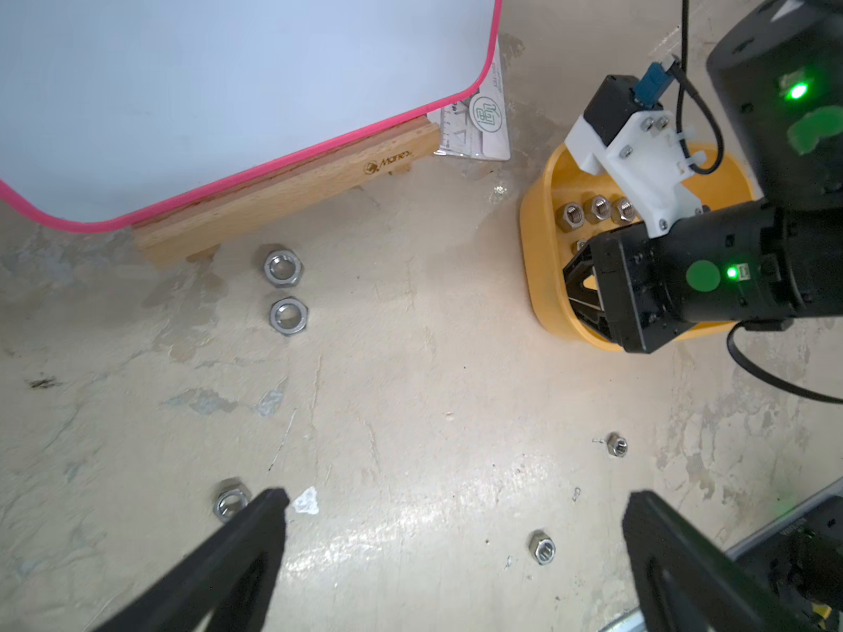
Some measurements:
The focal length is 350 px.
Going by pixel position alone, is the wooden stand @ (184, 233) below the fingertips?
No.
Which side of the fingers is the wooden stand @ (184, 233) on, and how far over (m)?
0.148 metres to the left.
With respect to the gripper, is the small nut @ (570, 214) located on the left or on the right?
Right.
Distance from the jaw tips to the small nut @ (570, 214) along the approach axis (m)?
About 0.276 metres.
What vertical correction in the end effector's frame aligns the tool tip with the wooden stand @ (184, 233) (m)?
0.036 metres up.
